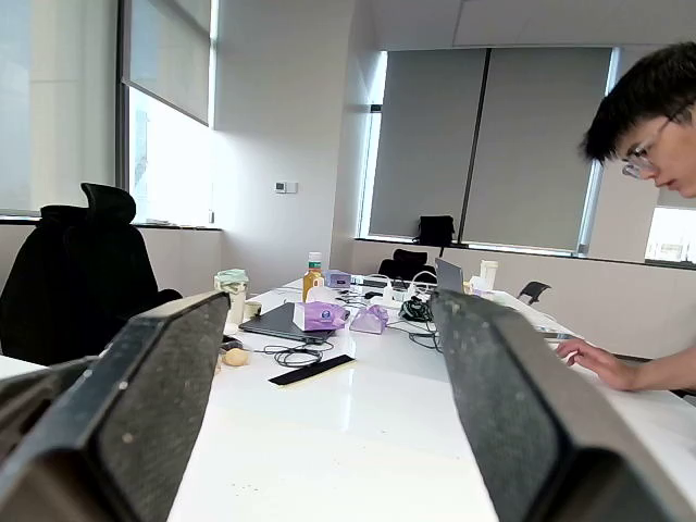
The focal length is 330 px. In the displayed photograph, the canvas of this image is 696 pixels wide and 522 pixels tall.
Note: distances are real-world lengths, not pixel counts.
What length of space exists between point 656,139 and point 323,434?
72.3 cm

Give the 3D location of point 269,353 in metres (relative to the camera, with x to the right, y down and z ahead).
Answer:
(-0.155, 0.165, 0.735)

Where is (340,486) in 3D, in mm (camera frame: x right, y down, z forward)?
(3, 233, 373)

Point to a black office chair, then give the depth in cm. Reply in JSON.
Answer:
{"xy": [94, 262], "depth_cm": 111.2}

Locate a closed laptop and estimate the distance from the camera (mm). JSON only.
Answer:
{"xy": [282, 321], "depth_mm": 942}

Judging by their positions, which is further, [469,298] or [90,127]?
[90,127]

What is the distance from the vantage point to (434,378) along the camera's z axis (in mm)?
678

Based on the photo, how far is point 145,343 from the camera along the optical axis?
0.07 meters

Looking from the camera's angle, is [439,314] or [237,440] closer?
[439,314]

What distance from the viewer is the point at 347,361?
0.72m

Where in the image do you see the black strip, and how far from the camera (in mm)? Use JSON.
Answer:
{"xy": [310, 370], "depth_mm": 666}

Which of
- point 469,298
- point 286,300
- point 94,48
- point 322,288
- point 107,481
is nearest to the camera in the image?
point 107,481

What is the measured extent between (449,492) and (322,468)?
15.0cm

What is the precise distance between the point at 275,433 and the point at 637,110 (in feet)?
2.62

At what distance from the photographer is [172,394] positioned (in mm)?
73

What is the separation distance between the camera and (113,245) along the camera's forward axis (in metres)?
1.22

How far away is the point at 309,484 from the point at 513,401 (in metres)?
0.38

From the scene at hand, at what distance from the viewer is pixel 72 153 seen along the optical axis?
1.53 meters

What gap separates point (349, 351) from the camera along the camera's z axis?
0.78 metres

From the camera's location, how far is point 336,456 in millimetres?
423
